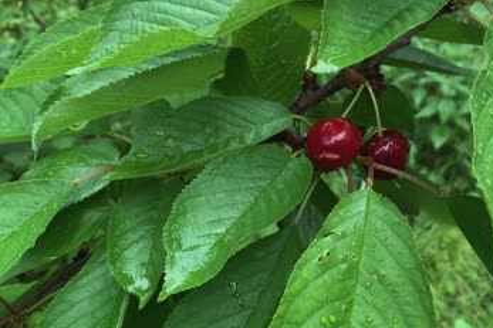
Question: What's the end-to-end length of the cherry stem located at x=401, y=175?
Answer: Around 1.4 in.

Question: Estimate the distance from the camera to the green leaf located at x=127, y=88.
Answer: Around 15.9 in.

